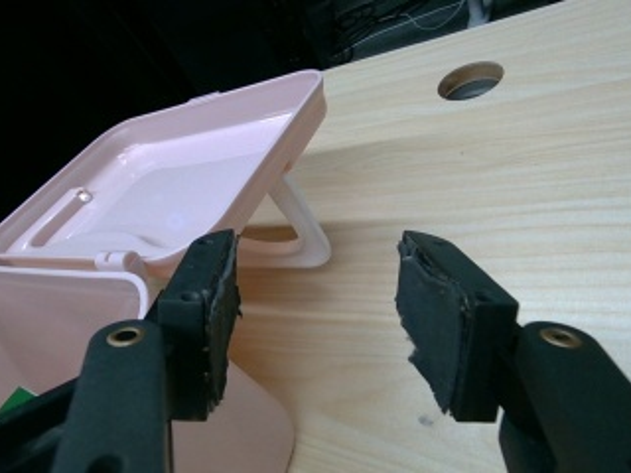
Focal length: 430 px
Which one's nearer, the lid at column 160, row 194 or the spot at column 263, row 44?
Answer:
the lid at column 160, row 194
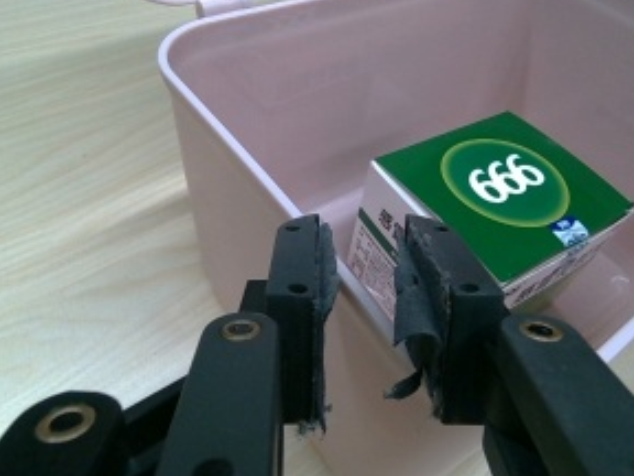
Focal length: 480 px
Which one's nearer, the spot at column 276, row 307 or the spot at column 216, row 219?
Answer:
the spot at column 276, row 307
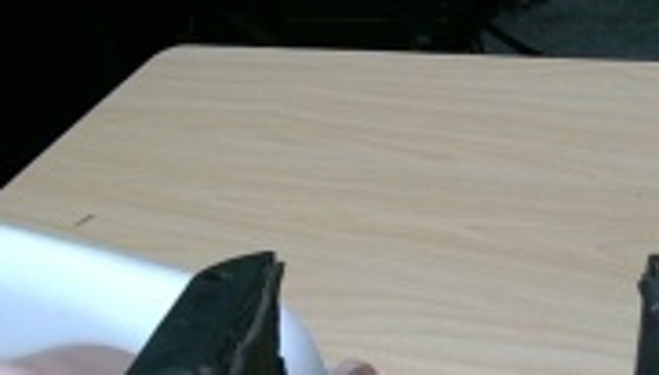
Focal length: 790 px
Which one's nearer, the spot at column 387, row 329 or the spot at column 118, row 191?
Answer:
the spot at column 387, row 329
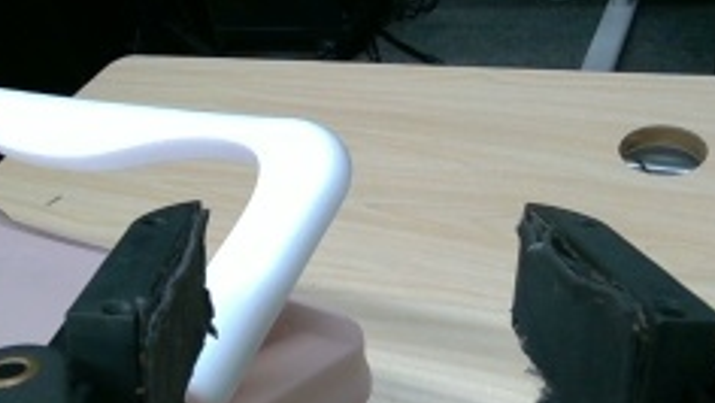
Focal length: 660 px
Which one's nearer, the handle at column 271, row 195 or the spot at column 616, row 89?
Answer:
the handle at column 271, row 195
